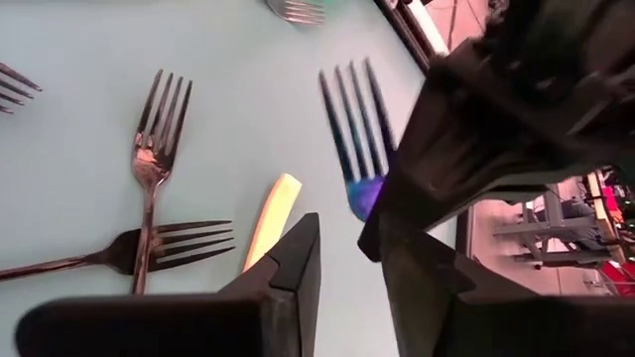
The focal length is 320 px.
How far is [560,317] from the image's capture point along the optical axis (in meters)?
0.04

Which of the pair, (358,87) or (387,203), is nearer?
(387,203)

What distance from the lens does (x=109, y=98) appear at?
18.7cm

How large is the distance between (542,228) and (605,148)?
3503 millimetres

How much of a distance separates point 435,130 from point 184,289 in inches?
6.60

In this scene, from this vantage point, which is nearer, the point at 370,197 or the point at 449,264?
the point at 449,264

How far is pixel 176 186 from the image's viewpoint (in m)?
0.20

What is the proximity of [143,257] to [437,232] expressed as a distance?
371 mm

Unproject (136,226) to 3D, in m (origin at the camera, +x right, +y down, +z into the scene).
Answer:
(-0.103, 0.029, 0.182)

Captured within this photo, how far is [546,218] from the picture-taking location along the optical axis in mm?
2927

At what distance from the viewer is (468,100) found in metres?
0.11

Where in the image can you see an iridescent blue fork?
(353,118)

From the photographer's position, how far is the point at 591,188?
2732 millimetres

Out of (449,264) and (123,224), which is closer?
(449,264)

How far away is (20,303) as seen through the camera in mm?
142

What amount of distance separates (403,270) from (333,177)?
23.3 cm

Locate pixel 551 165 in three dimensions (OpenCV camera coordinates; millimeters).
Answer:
(74, -4, 100)

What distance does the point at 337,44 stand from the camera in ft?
1.22
